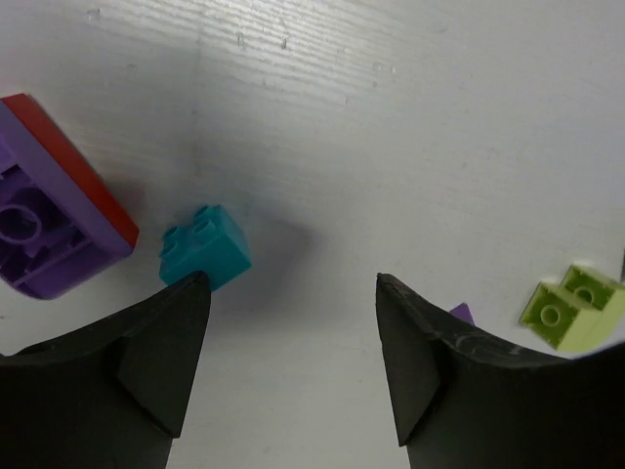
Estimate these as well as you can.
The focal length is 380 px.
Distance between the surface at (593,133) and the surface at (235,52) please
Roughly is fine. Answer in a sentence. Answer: The surface at (593,133) and the surface at (235,52) are 200 millimeters apart.
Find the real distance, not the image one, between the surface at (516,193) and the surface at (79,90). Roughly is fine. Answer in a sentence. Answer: In the real scene, the surface at (516,193) and the surface at (79,90) are separated by 220 millimeters, point to point.
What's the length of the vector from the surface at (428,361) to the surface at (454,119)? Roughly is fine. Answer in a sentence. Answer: distance from the surface at (428,361) to the surface at (454,119) is roughly 141 millimeters
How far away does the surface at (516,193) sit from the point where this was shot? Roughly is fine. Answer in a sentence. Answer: From the viewpoint of this photo, the surface at (516,193) is 217 millimeters away.
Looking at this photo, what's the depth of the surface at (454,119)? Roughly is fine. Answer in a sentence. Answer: The surface at (454,119) has a depth from the camera of 187 millimeters.
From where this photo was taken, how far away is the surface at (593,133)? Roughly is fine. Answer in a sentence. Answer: The surface at (593,133) has a depth from the camera of 213 millimeters.
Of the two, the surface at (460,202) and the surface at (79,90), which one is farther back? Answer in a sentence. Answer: For the surface at (460,202) versus the surface at (79,90), the deeper object is the surface at (460,202).
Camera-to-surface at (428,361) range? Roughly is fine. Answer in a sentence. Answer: Along the camera's viewing axis, the surface at (428,361) is 84 millimeters out.
